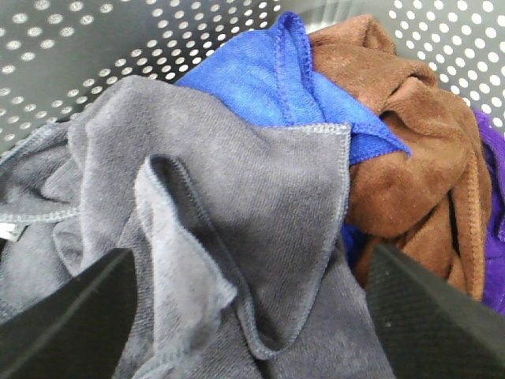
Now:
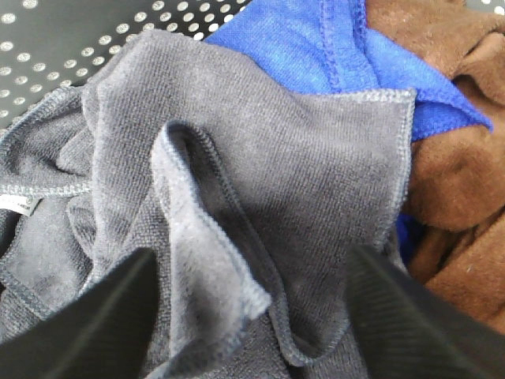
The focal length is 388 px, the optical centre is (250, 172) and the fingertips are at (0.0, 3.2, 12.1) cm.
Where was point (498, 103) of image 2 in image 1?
[418, 133]
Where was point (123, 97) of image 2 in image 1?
[109, 134]
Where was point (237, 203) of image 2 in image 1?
[208, 221]
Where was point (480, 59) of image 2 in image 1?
[400, 99]
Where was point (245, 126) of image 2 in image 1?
[214, 156]
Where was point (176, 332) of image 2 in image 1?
[159, 333]
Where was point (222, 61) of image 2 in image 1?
[194, 102]
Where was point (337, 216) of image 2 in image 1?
[292, 229]
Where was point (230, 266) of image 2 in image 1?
[205, 271]
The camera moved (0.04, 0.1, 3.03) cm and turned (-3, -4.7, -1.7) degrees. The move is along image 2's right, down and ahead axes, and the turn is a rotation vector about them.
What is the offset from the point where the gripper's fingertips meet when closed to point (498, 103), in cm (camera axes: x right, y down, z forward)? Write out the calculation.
Match in image 1: (418, 133)
Lens distortion: small
With the camera's turn undone = (418, 133) rotated by (3, 4.7, 1.7) degrees = (460, 116)
Shift in x = 460 - 498 = -38 px
Pixels from centre = 460 - 250 = 210 px
Depth = (focal length × move right - pixels from centre × move ahead) / shift = (388 × 0.04 - 210 × 3.03) / (-38) = (15.52 - 636.3) / (-38) = -620.78 / (-38) = 16.3 cm
Right of the camera ≈ 10.3 cm
Down from the camera ≈ -2.8 cm
Offset = (right, down, depth) - fingertips = (10.3, -2.8, 16.3) - (0.0, 3.2, 12.1) = (10.3, -6.0, 4.2) cm
Between the fingers? no
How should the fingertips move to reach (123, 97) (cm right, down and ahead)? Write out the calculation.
Match in image 1: (109, 134)
Lens distortion: small
With the camera's turn undone = (109, 134) rotated by (3, 4.7, 1.7) degrees = (145, 111)
Shift in x = 145 - 123 = 22 px
Pixels from centre = 145 - 250 = -105 px
Depth = (focal length × move right - pixels from centre × move ahead) / shift = (388 × 0.04 - (-105) × 3.03) / 22 = (15.52 - (-318.15)) / 22 = 333.67 / 22 = 15.2 cm
Right of the camera = (x - centre x) × depth / focal length = (123 - 250) × 15.2 / 388 = -5.0 cm
Down from the camera = (y - centre y) × depth / focal length = (97 - 172) × 15.2 / 388 = -2.9 cm
Offset = (right, down, depth) - fingertips = (-5.0, -2.9, 15.2) - (0.0, 3.2, 12.1) = (-5.0, -6.1, 3.1) cm
Between the fingers? no
